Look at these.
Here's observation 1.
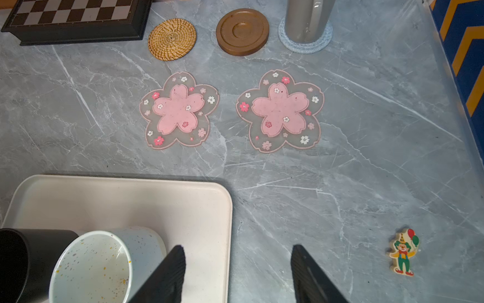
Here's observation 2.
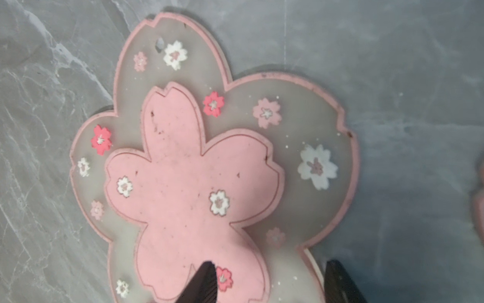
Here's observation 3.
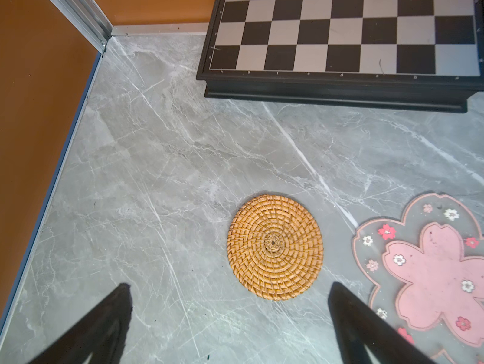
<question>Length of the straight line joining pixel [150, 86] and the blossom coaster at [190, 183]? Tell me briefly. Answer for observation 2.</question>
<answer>I get 4.7 cm.</answer>
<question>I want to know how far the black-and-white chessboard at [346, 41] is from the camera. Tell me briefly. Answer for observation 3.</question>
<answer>I'd estimate 24.4 cm.</answer>
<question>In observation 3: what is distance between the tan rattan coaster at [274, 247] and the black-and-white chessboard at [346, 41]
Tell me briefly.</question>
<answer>It's about 23.9 cm.</answer>
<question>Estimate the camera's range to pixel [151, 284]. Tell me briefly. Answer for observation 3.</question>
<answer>It's about 25.0 cm away.</answer>
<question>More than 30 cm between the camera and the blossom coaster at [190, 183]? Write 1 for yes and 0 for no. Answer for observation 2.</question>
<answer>0</answer>
